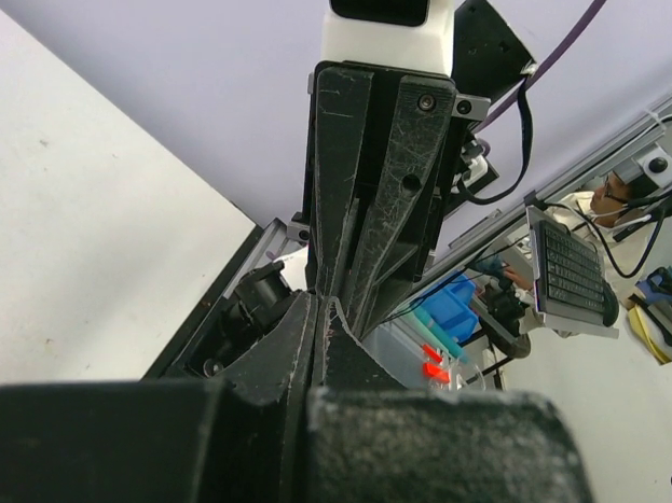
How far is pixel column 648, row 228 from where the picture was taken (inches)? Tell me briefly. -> It's about 21.0 in away.
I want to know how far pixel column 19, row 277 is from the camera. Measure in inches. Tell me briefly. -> The camera is 18.9 in from pixel column 19, row 277.
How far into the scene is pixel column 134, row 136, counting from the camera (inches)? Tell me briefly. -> Somewhere near 29.3 in.
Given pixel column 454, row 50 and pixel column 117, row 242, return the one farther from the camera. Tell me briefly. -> The more distant is pixel column 117, row 242.
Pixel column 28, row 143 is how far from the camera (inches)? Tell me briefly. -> It's roughly 23.2 in from the lens.
